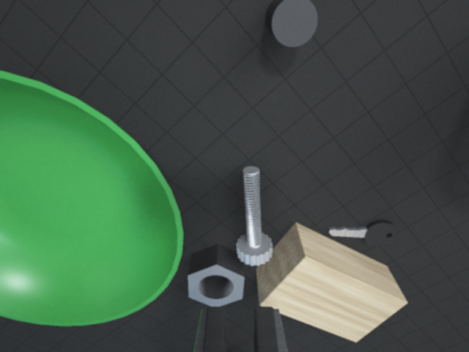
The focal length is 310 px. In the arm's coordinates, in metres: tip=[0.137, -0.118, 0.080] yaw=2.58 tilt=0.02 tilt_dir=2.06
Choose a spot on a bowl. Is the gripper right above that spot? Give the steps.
Bowl: pixel (78, 212)
Where the gripper would land: (236, 178)
Gap right in the picture ≈ -0.104 m
Gap up in the picture ≈ -0.022 m
Picture right, in the arm's axes = (cos(yaw), sin(yaw)) = (cos(2.58), sin(2.58)) = (-0.846, 0.533)
Picture up, in the arm's axes = (-sin(yaw), cos(yaw)) = (-0.533, -0.846)
Move = gap right × picture right + gap up × picture up = -0.104 × (-0.846, 0.533) + (-0.022) × (-0.533, -0.846) = (0.100, -0.037) m
New position = tip + move = (0.137, -0.118) + (0.100, -0.037) = (0.237, -0.155) m
Distance to move = √(0.100² + (-0.037)²) = 0.107 m
Lined up (within 0.02 m)? 0.107 ≥ 0.02, so no
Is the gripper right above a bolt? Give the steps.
Bolt: pixel (254, 243)
Where the gripper would land: (236, 178)
Gap right in the picture ≈ 0.011 m
Gap up in the picture ≈ -0.039 m
Picture right, in the arm's axes = (cos(yaw), sin(yaw)) = (cos(2.58), sin(2.58)) = (-0.846, 0.533)
Picture up, in the arm's axes = (-sin(yaw), cos(yaw)) = (-0.533, -0.846)
Move = gap right × picture right + gap up × picture up = 0.011 × (-0.846, 0.533) + (-0.039) × (-0.533, -0.846) = (0.011, 0.039) m
New position = tip + move = (0.137, -0.118) + (0.011, 0.039) = (0.148, -0.079) m
Distance to move = √(0.011² + 0.039²) = 0.041 m
Lined up (within 0.02 m)? 0.041 ≥ 0.02, so no
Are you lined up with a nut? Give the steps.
Nut: pixel (215, 285)
Where the gripper would land: (236, 178)
Gap right in the picture ≈ -0.018 m
Gap up in the picture ≈ -0.088 m
Picture right, in the arm's axes = (cos(yaw), sin(yaw)) = (cos(2.58), sin(2.58)) = (-0.846, 0.533)
Picture up, in the arm's axes = (-sin(yaw), cos(yaw)) = (-0.533, -0.846)
Move = gap right × picture right + gap up × picture up = -0.018 × (-0.846, 0.533) + (-0.088) × (-0.533, -0.846) = (0.062, 0.065) m
New position = tip + move = (0.137, -0.118) + (0.062, 0.065) = (0.199, -0.053) m
Distance to move = √(0.062² + 0.065²) = 0.090 m
Lined up (within 0.02 m)? 0.090 ≥ 0.02, so no
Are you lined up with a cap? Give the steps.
Cap: pixel (292, 21)
Where the gripper would land: (236, 178)
Gap right in the picture ≈ 0.022 m
Gap up in the picture ≈ 0.091 m
Picture right, in the arm's axes = (cos(yaw), sin(yaw)) = (cos(2.58), sin(2.58)) = (-0.846, 0.533)
Picture up, in the arm's axes = (-sin(yaw), cos(yaw)) = (-0.533, -0.846)
Move = gap right × picture right + gap up × picture up = 0.022 × (-0.846, 0.533) + 0.091 × (-0.533, -0.846) = (-0.067, -0.065) m
New position = tip + move = (0.137, -0.118) + (-0.067, -0.065) = (0.070, -0.183) m
Distance to move = √((-0.067)² + (-0.065)²) = 0.093 m
Lined up (within 0.02 m)? 0.093 ≥ 0.02, so no
